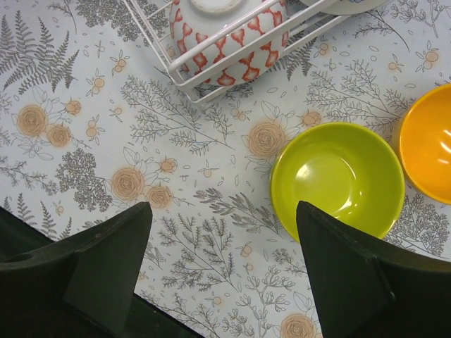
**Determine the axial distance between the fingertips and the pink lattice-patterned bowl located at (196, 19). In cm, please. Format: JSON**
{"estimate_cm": 15.6}

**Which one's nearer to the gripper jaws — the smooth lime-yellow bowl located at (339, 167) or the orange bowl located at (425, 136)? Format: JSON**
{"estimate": "smooth lime-yellow bowl"}

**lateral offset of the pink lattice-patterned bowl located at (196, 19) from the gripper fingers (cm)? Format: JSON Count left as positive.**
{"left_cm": 2.3}

